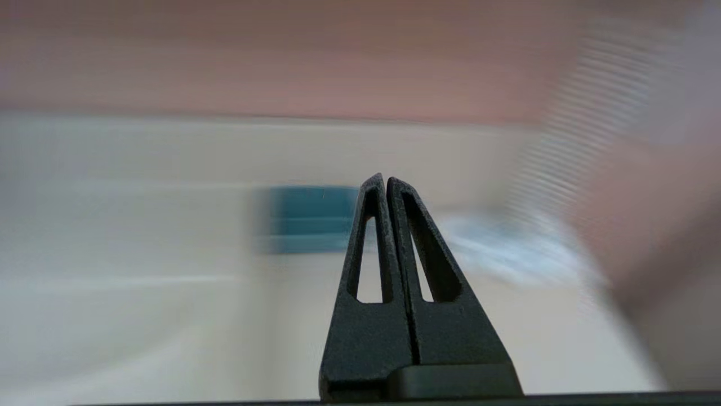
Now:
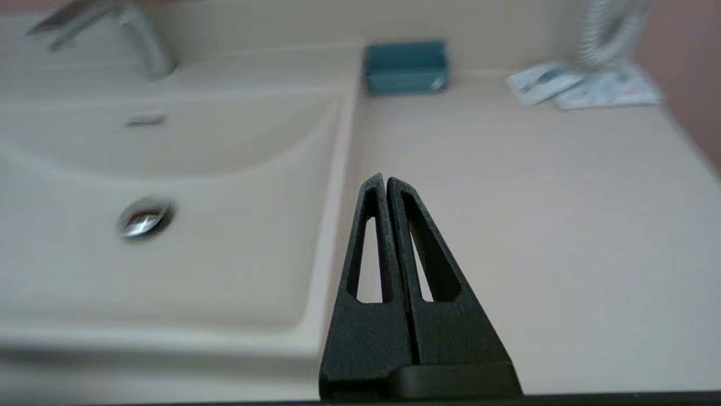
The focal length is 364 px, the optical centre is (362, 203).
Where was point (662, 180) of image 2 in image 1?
[601, 390]
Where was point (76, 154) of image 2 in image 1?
out of view
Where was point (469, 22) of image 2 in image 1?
[388, 171]
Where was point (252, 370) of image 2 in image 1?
out of view
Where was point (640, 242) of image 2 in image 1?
out of view
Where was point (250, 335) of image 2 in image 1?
out of view
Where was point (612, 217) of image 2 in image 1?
out of view
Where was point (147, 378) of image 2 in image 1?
out of view
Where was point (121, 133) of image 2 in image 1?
out of view
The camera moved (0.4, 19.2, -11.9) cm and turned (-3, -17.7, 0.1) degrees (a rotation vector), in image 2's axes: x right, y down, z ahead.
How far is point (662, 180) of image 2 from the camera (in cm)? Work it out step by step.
Same point in image 1: (601, 390)
Lens distortion: small
With the camera's turn undone = (601, 390) rotated by (3, 17.7, -0.1) degrees = (799, 421)
Shift in y = 421 − 180 = 241 px
Pixels from centre = 421 − 203 = 218 px
Depth = (focal length × move down − pixels from centre × move ahead) ÷ shift = (364 × 19.2 − 218 × (-11.9)) ÷ 241 = (6988.8 − (-2594.2)) ÷ 241 = 9583 ÷ 241 = 39.8 cm
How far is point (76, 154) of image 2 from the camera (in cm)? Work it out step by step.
Same point in image 1: out of view, so can't triangulate
Depth by eye ≈ 55.6 cm
